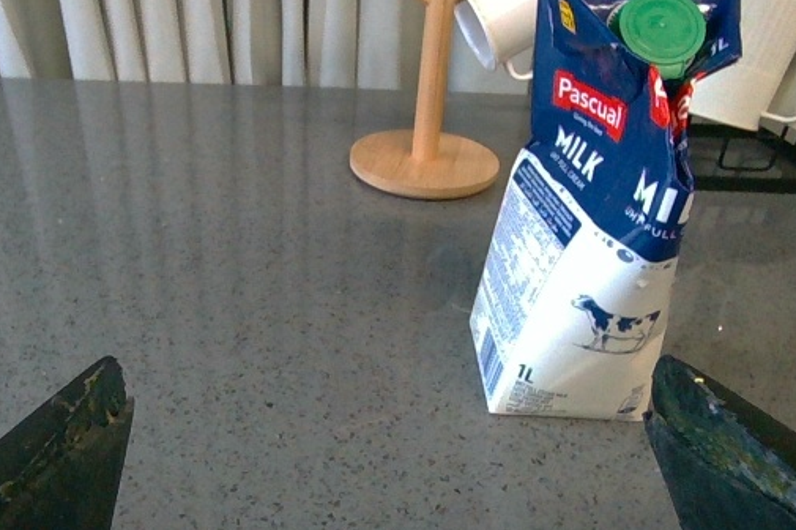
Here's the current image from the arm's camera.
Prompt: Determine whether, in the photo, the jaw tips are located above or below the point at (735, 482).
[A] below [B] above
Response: [B]

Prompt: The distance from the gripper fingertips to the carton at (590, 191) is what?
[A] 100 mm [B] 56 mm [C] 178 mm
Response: [C]

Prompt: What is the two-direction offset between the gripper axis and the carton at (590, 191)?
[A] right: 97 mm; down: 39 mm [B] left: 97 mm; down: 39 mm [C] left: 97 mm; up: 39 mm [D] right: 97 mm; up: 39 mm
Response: [A]

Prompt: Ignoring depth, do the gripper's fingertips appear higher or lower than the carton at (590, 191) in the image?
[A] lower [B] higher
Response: [A]

